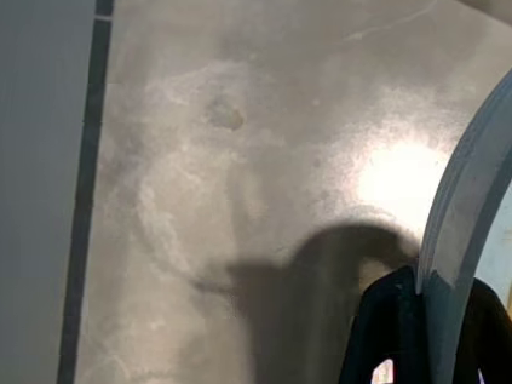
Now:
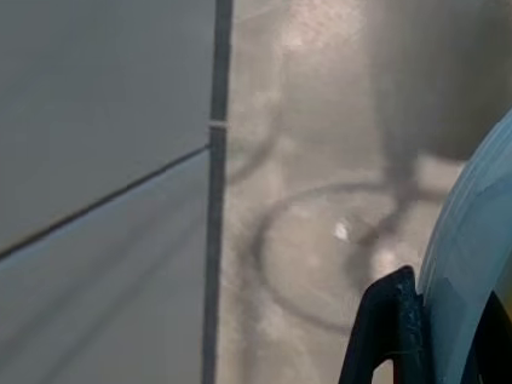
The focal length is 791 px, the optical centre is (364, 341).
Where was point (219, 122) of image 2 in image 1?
[105, 17]
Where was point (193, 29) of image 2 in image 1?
out of view
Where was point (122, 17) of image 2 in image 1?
out of view
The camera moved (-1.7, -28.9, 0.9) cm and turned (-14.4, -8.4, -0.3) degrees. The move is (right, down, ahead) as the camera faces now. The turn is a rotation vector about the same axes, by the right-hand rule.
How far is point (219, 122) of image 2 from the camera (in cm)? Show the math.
In image 1: (105, 17)
Lens distortion: small
With the camera's turn undone = (105, 17) rotated by (14.4, 8.4, 0.3) degrees = (203, -230)
Parallax in y = -230 - 122 = -352 px
Pixels from centre = -230 - 341 = -571 px
Depth = (focal length * move down - pixels from centre * move ahead) / parallax = (791 * (-28.9) - (-571) * 0.9) / (-352) = (-22859.9 - (-513.9)) / (-352) = -22346 / (-352) = 63.5 cm
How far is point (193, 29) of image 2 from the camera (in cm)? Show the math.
In image 1: out of view, so can't triangulate
Estimated depth: about 46.4 cm
